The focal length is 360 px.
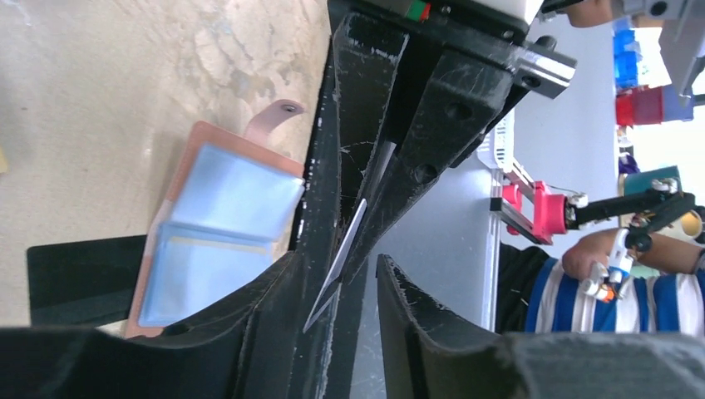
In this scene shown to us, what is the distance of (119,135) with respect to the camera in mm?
231

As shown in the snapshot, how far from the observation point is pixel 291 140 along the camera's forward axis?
0.348m

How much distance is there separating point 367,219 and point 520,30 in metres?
0.089

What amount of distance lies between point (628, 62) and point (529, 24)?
2.911 m

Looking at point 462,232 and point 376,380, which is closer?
point 376,380

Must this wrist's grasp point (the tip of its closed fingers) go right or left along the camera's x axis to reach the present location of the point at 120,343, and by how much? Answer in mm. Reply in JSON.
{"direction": "left", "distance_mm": 18}

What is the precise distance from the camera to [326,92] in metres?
0.386

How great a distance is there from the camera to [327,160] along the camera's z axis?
1.255ft

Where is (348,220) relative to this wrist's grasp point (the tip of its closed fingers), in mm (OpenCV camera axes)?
(4, -16, 12)

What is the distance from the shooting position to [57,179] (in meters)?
0.205

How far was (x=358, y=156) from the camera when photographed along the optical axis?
142mm

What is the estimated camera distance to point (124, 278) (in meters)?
0.231

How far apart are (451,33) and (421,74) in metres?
0.015

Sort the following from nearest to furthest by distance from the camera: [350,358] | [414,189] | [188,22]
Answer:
[414,189] < [188,22] < [350,358]

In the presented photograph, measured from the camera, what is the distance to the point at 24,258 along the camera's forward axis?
0.193 meters

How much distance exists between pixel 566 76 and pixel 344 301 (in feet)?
1.075

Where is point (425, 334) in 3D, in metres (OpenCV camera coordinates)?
(0.013, 0.025, 0.069)

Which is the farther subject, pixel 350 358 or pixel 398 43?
pixel 350 358

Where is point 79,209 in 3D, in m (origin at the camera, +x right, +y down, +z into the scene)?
(-0.168, 0.004, 0.213)

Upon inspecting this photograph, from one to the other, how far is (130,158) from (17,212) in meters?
0.066

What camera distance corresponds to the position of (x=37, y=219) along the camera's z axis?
198 mm

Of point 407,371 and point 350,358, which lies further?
point 350,358

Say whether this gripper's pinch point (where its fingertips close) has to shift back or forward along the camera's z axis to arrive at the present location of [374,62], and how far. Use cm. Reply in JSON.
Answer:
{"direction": "back", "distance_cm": 4.1}

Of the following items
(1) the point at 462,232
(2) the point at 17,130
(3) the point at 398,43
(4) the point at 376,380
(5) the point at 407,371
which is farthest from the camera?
(1) the point at 462,232

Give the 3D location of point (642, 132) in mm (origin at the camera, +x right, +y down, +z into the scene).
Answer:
(1899, -467, 2360)

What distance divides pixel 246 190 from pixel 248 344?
219 millimetres

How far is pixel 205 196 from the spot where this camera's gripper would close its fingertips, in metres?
0.151
